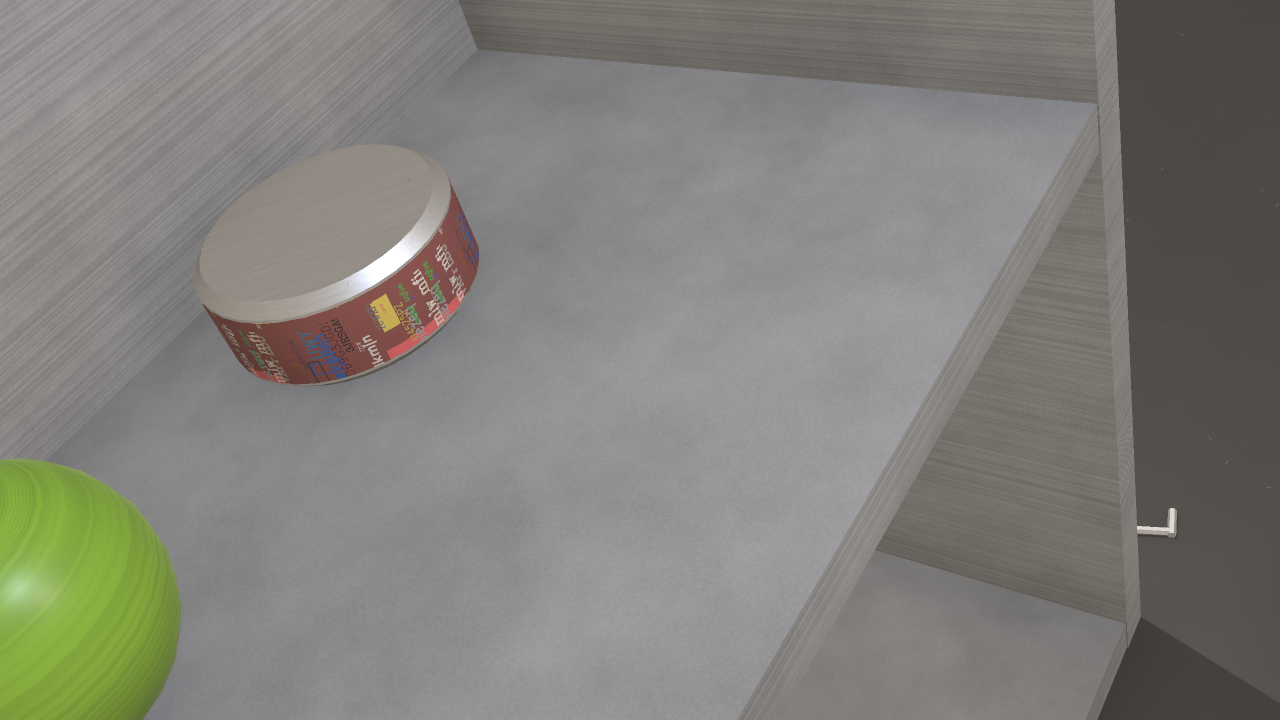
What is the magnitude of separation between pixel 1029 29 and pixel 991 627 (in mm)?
296

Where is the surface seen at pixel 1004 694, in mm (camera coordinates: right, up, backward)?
(156, -143, -578)

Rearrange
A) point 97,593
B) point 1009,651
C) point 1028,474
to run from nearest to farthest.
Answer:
point 97,593 → point 1028,474 → point 1009,651

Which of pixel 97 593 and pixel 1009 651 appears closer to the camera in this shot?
pixel 97 593

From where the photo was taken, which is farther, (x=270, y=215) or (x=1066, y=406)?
(x=1066, y=406)

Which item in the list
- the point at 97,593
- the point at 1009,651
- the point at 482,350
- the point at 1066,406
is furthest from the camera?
the point at 1009,651

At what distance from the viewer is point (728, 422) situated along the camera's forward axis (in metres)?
0.356

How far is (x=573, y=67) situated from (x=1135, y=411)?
0.358m

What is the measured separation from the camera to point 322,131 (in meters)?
0.492

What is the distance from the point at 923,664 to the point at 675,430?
0.954ft

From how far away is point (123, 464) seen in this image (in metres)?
0.413

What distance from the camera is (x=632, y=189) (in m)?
0.447

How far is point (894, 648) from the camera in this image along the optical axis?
0.609 m

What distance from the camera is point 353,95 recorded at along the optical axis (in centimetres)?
50.1

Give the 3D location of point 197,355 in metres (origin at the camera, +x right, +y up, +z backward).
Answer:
(-0.145, 0.001, -0.445)

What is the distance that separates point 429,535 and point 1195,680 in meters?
0.379

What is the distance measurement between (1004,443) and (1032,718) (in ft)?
0.391

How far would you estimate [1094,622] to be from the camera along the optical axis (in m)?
0.592

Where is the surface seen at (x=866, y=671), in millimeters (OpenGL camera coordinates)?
(101, -139, -605)

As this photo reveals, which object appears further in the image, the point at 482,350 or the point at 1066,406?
the point at 1066,406

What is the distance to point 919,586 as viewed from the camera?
2.068ft

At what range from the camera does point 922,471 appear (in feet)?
1.932

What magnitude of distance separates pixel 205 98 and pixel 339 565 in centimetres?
18.0
